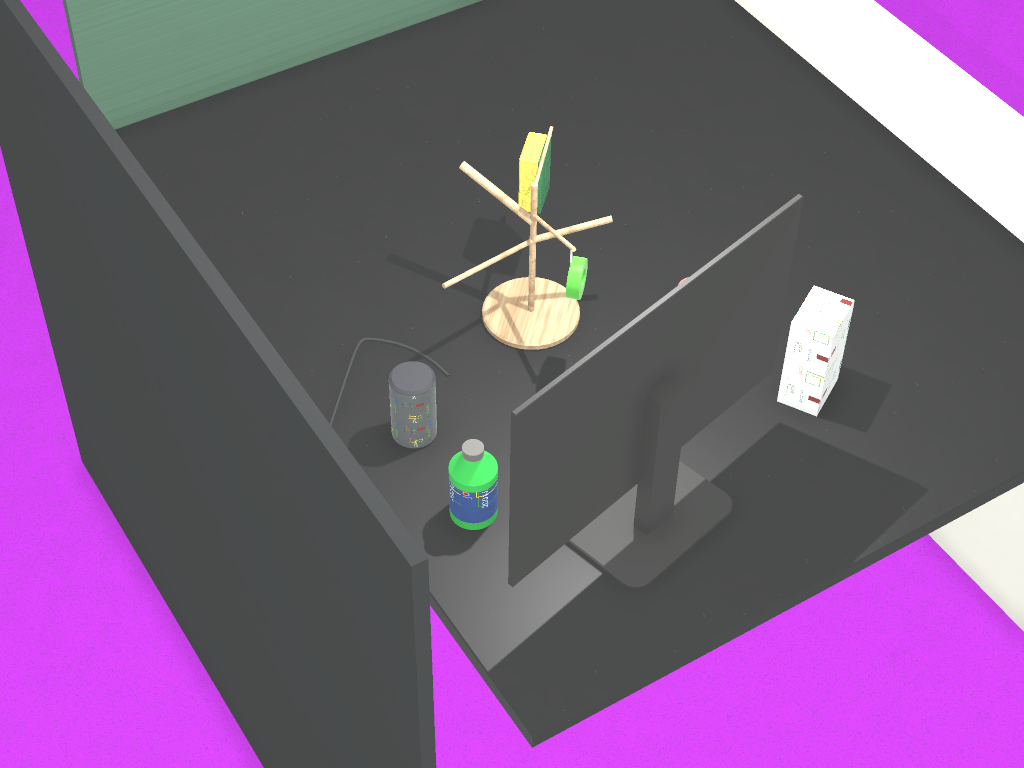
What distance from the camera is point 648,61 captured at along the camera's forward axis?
3.190m

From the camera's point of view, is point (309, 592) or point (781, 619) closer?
point (309, 592)

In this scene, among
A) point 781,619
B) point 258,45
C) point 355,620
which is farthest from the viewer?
point 781,619

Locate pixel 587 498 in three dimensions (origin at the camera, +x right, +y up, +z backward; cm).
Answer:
(9.8, -14.9, -229.4)

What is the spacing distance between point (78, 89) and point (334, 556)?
0.749 m

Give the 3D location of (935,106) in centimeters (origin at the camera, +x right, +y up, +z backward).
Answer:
(70.5, 46.2, -293.2)

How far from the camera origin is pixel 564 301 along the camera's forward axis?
108.17 inches

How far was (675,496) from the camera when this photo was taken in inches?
98.00

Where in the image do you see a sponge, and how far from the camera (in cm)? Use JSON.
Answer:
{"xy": [531, 170], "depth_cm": 259.9}

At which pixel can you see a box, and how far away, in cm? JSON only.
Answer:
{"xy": [815, 350], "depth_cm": 251.9}

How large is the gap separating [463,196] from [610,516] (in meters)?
0.719

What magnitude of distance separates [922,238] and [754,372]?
1.824ft

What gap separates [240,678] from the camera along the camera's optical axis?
2944mm

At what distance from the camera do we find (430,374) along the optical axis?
2491 millimetres

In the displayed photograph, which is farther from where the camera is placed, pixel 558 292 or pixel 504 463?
pixel 558 292

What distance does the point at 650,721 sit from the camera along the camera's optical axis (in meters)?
3.162

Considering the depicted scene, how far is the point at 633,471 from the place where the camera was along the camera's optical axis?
235.7 cm

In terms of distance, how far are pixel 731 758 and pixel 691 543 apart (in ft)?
2.698

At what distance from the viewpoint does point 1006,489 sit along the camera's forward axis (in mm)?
2545
